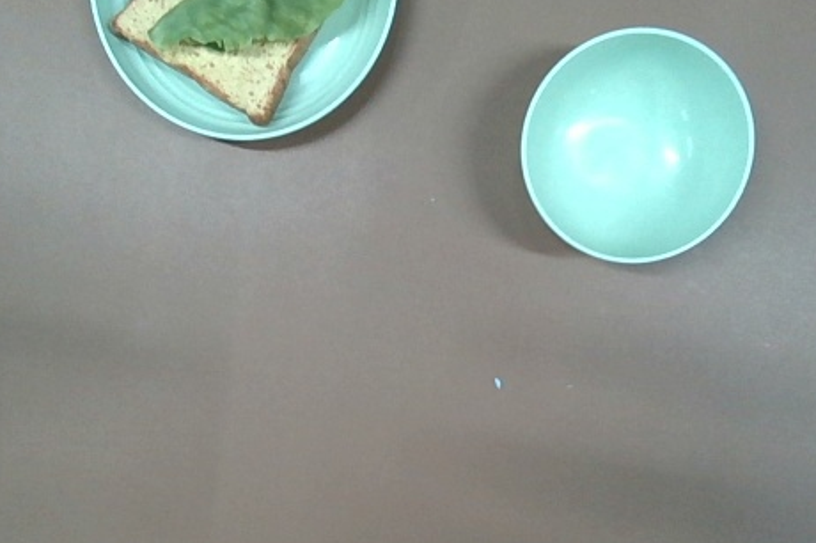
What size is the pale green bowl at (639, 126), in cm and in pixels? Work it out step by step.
Real span ~ 13.5 cm
Edge pixels: (637, 29), (637, 261)
Span in pixels = 261 - 29 = 232 px
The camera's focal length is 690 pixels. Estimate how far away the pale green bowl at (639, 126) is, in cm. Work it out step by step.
Depth = focal length * real span / span in pixels = 690 * 13.5 / 232 = 40.2 cm
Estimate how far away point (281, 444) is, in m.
0.498
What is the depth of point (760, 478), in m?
0.480
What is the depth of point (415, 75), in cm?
45.5
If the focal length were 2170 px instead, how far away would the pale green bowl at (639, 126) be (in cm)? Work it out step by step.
Depth = focal length * real span / span in pixels = 2170 * 13.5 / 232 = 126.3 cm
